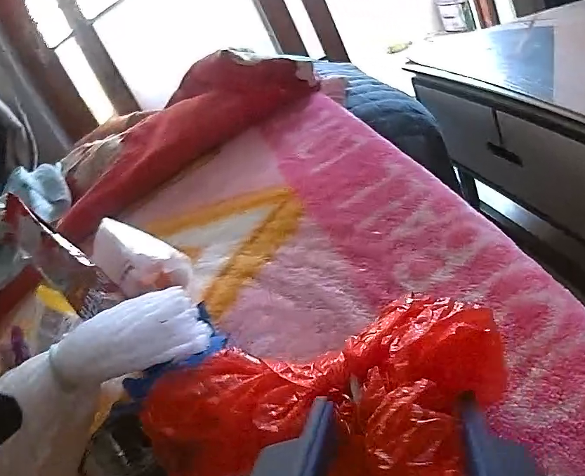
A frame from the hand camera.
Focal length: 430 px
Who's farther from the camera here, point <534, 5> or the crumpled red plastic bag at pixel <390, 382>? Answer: Point <534, 5>
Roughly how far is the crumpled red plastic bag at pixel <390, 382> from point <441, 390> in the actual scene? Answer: Roughly 1.5 cm
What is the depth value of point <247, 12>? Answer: Roughly 150.7 cm
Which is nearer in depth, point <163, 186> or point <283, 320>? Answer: Point <283, 320>
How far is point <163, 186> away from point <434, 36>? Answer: Roughly 276.1 cm
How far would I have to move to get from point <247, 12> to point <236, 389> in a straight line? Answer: Roughly 165.7 cm
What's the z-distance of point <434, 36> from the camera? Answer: Roughly 266.1 cm
